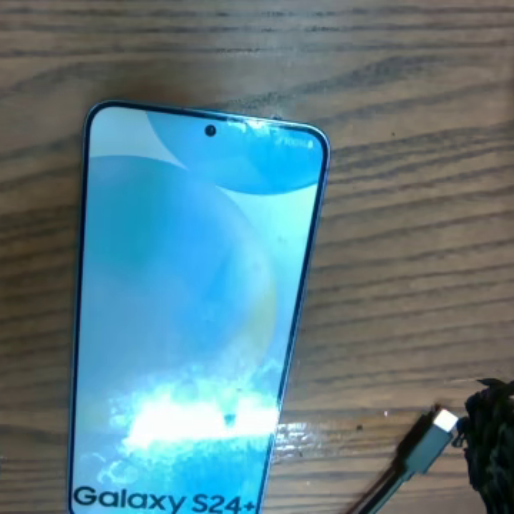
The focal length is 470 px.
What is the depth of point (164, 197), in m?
0.145
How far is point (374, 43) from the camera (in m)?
0.144
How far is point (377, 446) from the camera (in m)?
0.188
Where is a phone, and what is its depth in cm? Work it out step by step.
Pixel: (204, 179)
Edge pixels: (76, 306), (297, 318)
Apparent size = √((297 - 76)² + (318 - 306)²) = 221 px
True size ≈ 7.4 cm
Depth = focal length × true size / apparent size = 470 × 7.4 / 221 = 15.7 cm
